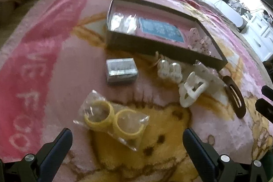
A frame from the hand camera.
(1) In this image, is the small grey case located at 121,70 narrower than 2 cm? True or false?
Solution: False.
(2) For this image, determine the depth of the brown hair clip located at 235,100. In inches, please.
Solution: I'd estimate 9.4 in.
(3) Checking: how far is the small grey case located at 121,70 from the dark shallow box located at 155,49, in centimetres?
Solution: Just about 9.4 cm.
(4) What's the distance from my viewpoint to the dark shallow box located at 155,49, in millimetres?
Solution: I'd estimate 242 mm.
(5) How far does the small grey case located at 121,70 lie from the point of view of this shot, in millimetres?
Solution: About 191 mm.
